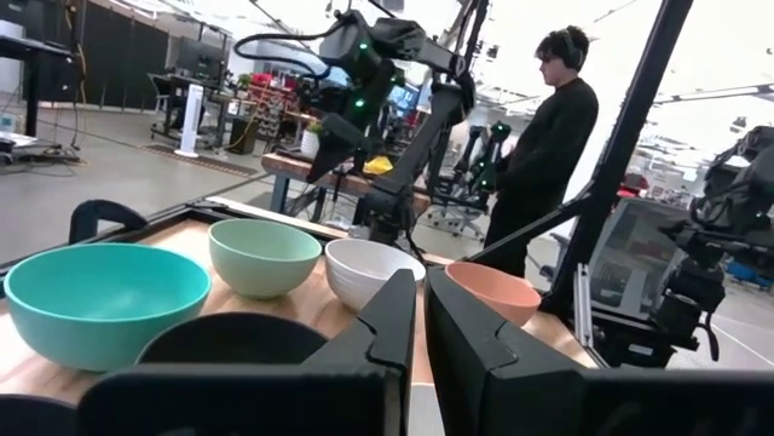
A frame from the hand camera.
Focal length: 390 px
Input: Camera view: the black bowl seen at (x=232, y=337) left or right of the gripper?
Output: Left
Input: How far is the white bowl seen at (x=356, y=279) from where the fingertips are, in inches?
Output: 16.1 inches
Input: How far should I advance the hand so its fingertips are level with the black bowl seen at (x=232, y=337), in inches?
Output: 7.3 inches
